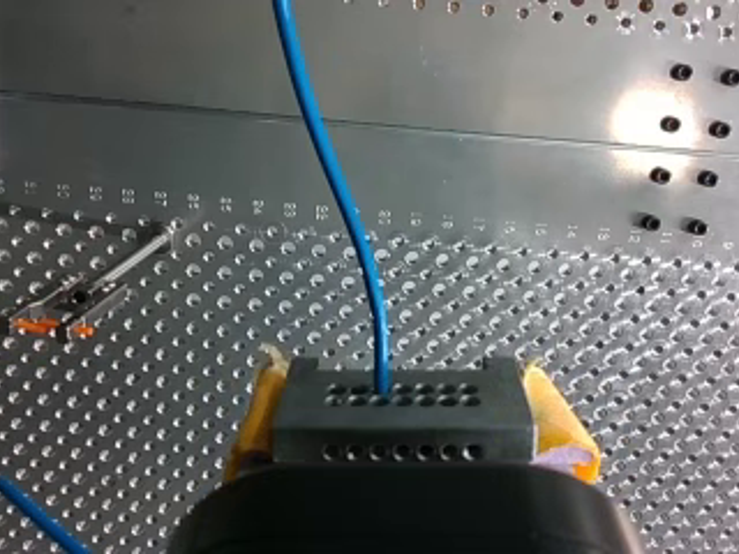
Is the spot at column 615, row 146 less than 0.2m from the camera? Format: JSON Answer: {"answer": false}
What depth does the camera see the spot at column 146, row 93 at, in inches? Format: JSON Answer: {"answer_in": 16.6}
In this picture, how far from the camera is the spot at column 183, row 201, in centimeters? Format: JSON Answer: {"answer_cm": 44.0}
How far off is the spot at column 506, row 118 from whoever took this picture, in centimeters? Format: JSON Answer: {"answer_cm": 42.0}
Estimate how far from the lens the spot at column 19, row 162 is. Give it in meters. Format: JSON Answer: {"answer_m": 0.435}
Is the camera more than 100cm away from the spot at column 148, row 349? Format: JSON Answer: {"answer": false}
